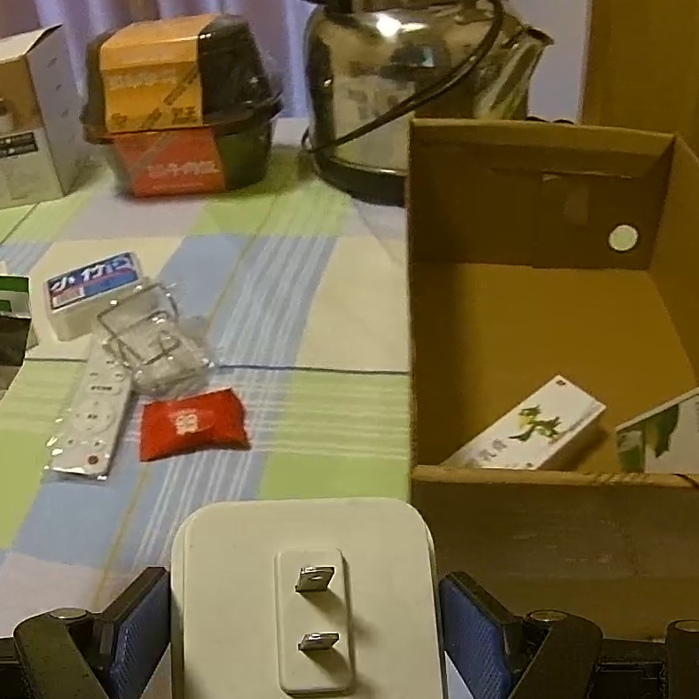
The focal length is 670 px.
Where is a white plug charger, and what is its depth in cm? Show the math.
Position in the image: (239, 566)
Edge pixels: (170, 637), (437, 625)
Apparent size = √((437 - 170)² + (637 - 625)²) = 267 px
Actual size ≈ 5.0 cm
Distance = focal length · actual size / apparent size = 670 · 5.0 / 267 = 12.5 cm
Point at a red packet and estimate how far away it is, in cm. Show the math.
Position in the image: (190, 424)
Edge pixels: (138, 431), (245, 417)
Apparent size = √((245 - 138)² + (431 - 417)²) = 108 px
Actual size ≈ 7.1 cm
Distance = focal length · actual size / apparent size = 670 · 7.1 / 108 = 44.0 cm
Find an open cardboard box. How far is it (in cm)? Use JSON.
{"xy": [647, 522], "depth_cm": 22.5}
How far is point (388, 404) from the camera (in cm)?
43.2
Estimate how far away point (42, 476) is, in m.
0.414
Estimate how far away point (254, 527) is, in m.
0.128
